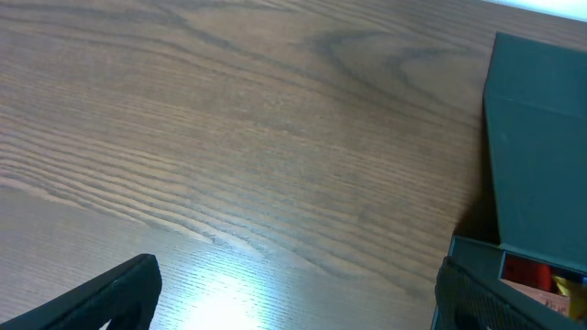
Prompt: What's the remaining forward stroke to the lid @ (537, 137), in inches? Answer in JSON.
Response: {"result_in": 8.8}

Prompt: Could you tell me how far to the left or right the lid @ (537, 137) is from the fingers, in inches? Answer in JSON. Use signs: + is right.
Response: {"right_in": 10.1}

